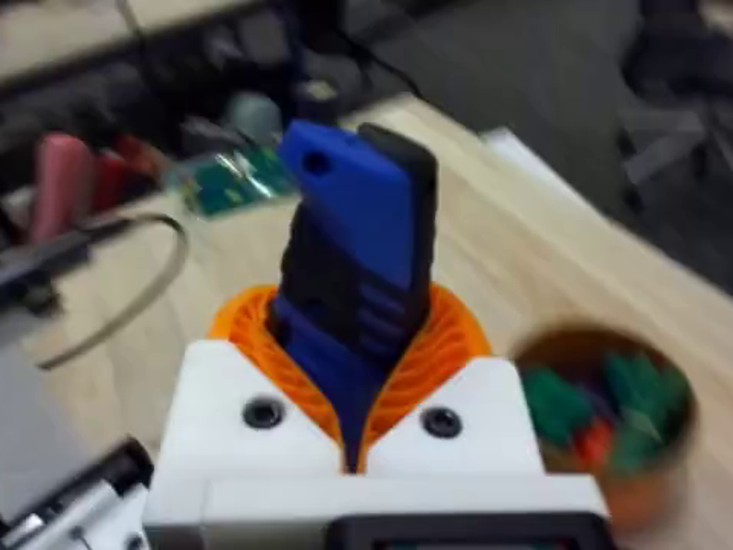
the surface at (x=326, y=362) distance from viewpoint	17.4cm
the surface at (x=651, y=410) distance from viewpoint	44.6cm
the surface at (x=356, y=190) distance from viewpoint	15.9cm
